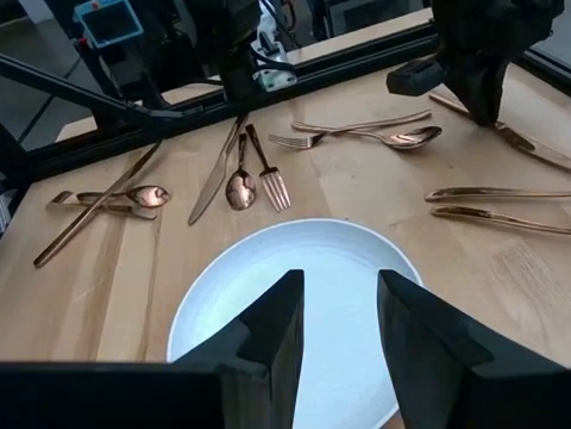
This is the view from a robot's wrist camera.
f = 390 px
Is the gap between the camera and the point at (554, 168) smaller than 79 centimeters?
Yes

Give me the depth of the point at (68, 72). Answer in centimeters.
385.3 centimeters

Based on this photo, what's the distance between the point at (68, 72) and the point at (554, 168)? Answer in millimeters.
4439 millimeters

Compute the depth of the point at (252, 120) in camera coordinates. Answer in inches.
22.6 inches

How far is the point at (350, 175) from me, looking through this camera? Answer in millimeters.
424 millimeters

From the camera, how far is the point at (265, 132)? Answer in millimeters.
538 millimeters

